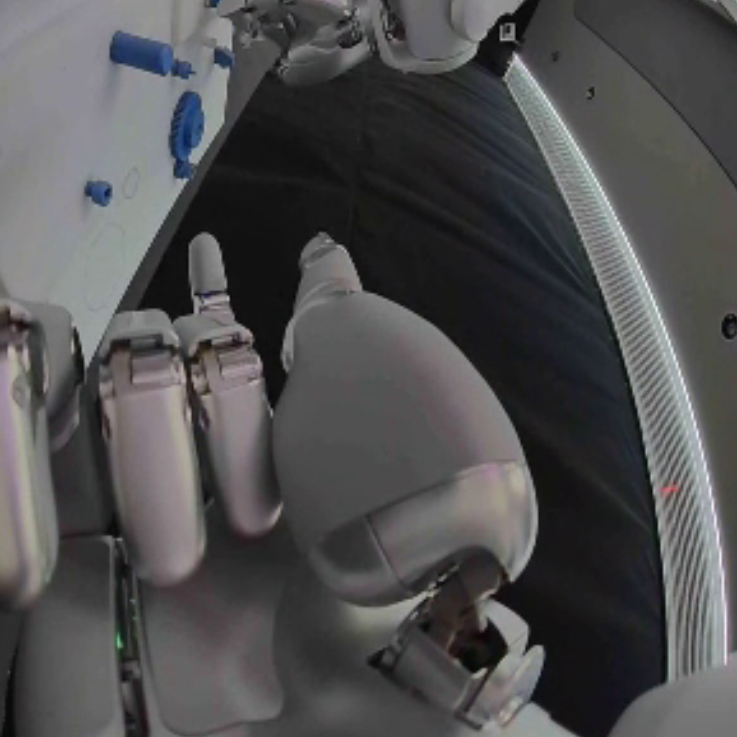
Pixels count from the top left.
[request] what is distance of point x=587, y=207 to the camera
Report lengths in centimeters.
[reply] 165.7
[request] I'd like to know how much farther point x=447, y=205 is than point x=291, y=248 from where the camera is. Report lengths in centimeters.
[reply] 38.5
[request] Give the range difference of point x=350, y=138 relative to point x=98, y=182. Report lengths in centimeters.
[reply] 98.3
